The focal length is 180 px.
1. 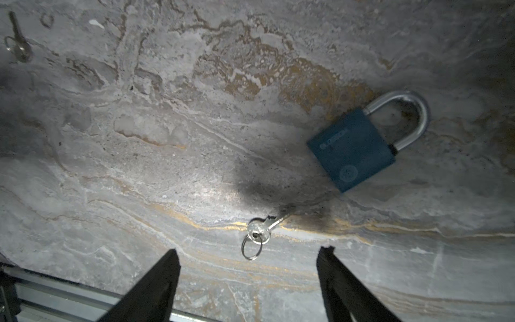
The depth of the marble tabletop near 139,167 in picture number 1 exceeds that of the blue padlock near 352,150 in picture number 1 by 5 centimeters.
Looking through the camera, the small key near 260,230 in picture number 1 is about 14 centimeters away.
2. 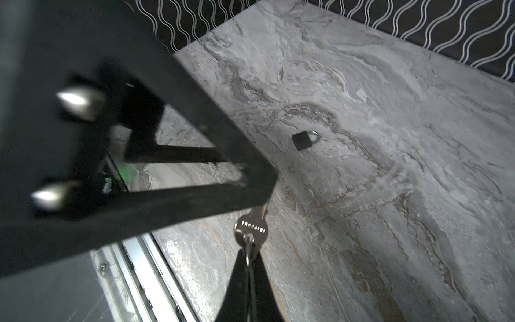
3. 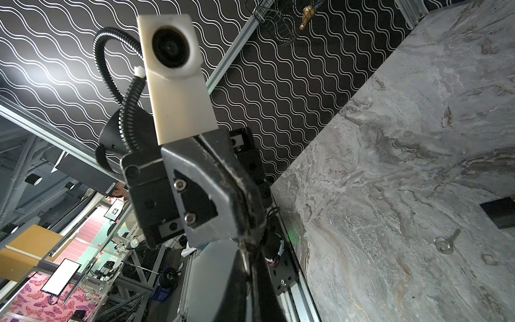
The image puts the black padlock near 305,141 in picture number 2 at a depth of 34 centimeters.
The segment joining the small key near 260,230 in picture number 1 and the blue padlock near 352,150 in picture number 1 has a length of 9 centimeters.
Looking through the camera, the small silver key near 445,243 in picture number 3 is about 26 centimeters away.
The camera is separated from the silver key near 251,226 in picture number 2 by 9 centimeters.
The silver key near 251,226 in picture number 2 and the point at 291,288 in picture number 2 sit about 22 centimeters from each other.
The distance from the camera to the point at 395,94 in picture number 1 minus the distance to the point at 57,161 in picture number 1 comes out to -7 centimeters.
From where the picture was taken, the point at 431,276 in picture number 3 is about 25 centimeters away.
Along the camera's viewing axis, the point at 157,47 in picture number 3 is 11 centimeters out.
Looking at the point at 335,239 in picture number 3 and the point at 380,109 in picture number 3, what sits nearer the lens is the point at 335,239 in picture number 3.
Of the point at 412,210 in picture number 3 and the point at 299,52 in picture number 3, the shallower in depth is the point at 412,210 in picture number 3.
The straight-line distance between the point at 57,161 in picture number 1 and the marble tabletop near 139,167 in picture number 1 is 10 centimeters.
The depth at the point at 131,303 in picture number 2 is 26 centimeters.
